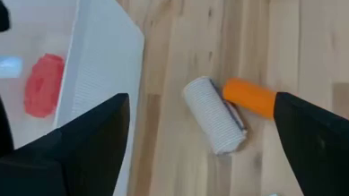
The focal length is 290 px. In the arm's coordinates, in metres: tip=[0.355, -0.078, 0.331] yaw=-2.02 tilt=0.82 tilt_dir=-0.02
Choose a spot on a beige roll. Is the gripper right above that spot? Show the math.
Beige roll: at (216, 115)
Going straight down, the gripper lands at: (287, 153)
Gap right in the picture ≈ -0.086 m
Gap up in the picture ≈ 0.052 m
Picture right, in the arm's axes = (cos(yaw), sin(yaw)) = (cos(-2.02), sin(-2.02)) = (-0.434, -0.901)
Picture up, in the arm's axes = (-sin(yaw), cos(yaw)) = (0.901, -0.434)
Move = gap right * picture right + gap up * picture up = -0.086 * (-0.434, -0.901) + 0.052 * (0.901, -0.434) = (0.084, 0.055) m
Target = tip + move = (0.355, -0.078) + (0.084, 0.055) = (0.439, -0.023) m
Distance to move = sqrt(0.084^2 + 0.055^2) = 0.100 m
Lined up (within 0.02 m)? 0.100 >= 0.02, so no
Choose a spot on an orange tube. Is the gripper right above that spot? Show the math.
Orange tube: at (249, 96)
Going straight down, the gripper lands at: (287, 153)
Gap right in the picture ≈ -0.038 m
Gap up in the picture ≈ 0.076 m
Picture right, in the arm's axes = (cos(yaw), sin(yaw)) = (cos(-2.02), sin(-2.02)) = (-0.434, -0.901)
Picture up, in the arm's axes = (-sin(yaw), cos(yaw)) = (0.901, -0.434)
Move = gap right * picture right + gap up * picture up = -0.038 * (-0.434, -0.901) + 0.076 * (0.901, -0.434) = (0.085, 0.001) m
Target = tip + move = (0.355, -0.078) + (0.085, 0.001) = (0.440, -0.077) m
Distance to move = sqrt(0.085^2 + 0.001^2) = 0.085 m
Lined up (within 0.02 m)? 0.085 >= 0.02, so no
